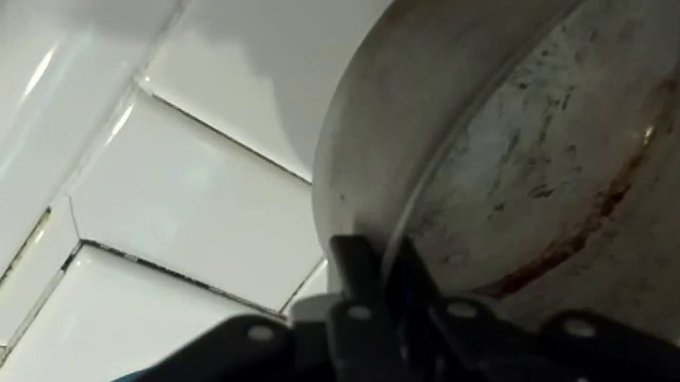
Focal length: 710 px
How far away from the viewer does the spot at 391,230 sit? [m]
The spot at 391,230 sits about 0.153 m away.
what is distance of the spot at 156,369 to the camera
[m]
0.108 m from the camera.
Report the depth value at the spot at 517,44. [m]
It's 0.133 m away.
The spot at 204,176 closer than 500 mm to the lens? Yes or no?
yes
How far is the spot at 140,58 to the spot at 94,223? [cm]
~6.3 cm
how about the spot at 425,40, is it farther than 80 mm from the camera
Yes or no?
yes
